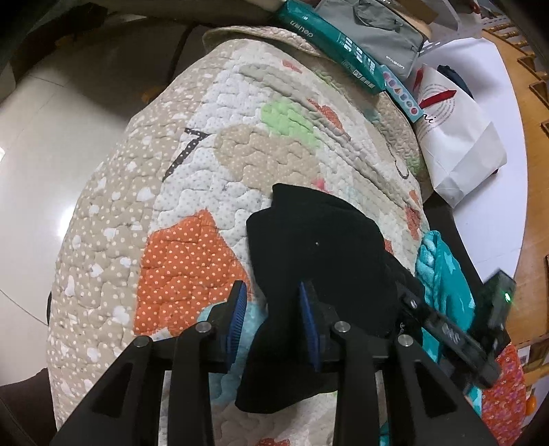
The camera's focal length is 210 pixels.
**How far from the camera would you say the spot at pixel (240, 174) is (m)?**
Roughly 0.180 m.

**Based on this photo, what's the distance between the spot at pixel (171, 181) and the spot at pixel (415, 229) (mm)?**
Roughly 508 mm.

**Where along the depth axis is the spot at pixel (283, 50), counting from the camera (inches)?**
Roughly 13.0 in.

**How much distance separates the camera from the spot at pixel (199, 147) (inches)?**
Roughly 6.7 in.

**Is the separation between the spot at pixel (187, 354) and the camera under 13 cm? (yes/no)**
Yes.

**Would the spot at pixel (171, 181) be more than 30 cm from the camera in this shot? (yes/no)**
No.

